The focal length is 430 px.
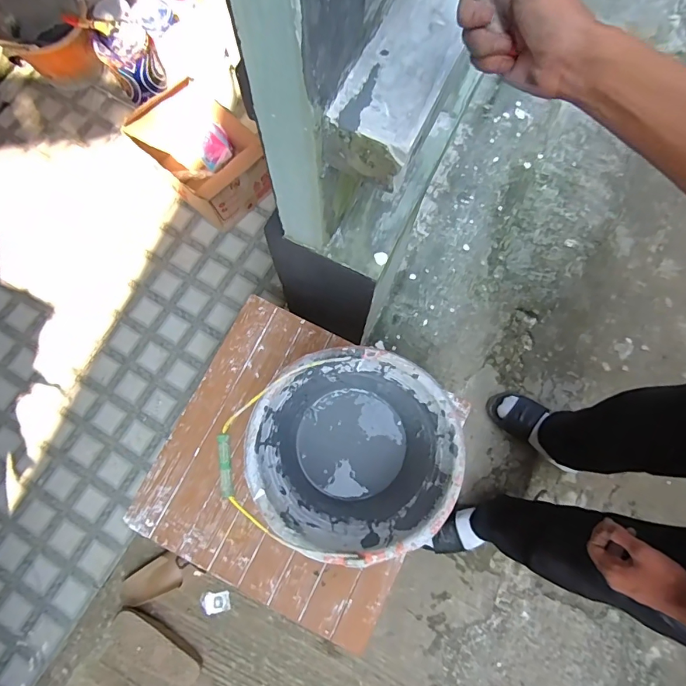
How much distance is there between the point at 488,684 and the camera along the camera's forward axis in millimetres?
1062

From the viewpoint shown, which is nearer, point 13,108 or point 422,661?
point 422,661

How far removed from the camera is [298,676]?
1.078 metres

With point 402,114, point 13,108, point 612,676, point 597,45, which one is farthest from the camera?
point 13,108

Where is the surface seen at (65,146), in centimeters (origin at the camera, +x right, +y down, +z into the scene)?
(-89.7, -63.5, 137.6)

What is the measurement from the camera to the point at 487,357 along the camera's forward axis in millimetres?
1237

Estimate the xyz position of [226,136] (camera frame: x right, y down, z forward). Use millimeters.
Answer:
(-365, -647, 1331)

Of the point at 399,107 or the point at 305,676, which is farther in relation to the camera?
the point at 305,676

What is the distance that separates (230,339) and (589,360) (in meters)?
1.053

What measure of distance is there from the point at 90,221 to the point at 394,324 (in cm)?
100.4

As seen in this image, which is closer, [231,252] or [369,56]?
[369,56]

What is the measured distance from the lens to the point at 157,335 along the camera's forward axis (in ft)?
4.109

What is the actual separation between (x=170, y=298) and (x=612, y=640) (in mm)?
1511

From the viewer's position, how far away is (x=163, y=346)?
124.4cm

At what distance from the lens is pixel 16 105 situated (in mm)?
1406

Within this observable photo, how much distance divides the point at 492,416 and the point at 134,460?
3.314 ft

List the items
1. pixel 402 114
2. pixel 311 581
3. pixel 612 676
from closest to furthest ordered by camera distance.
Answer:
pixel 402 114, pixel 311 581, pixel 612 676

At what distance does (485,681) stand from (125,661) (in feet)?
2.955

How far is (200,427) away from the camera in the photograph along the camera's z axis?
2.462 feet

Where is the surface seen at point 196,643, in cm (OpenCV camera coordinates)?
(-37.3, 76.4, 108.4)

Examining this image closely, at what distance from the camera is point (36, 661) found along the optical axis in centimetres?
107.2

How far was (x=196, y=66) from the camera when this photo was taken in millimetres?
1398

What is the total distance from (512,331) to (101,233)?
129.5cm
